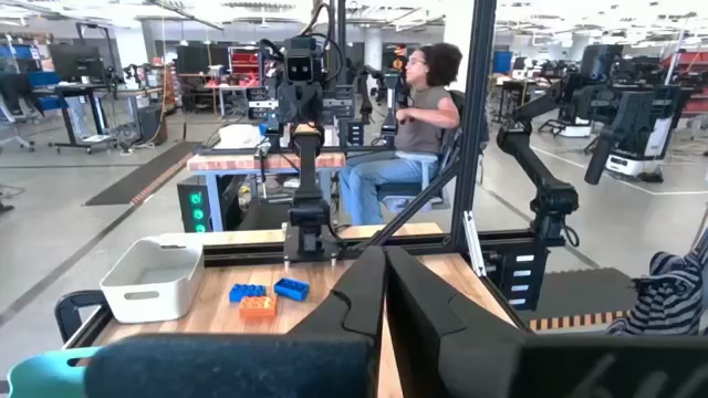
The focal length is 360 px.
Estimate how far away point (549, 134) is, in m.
5.518
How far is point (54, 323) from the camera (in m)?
1.863
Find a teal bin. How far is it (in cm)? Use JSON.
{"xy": [42, 377], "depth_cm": 45.7}
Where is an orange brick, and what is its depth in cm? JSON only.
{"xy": [257, 305], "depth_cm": 65.0}
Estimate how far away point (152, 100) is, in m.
4.889
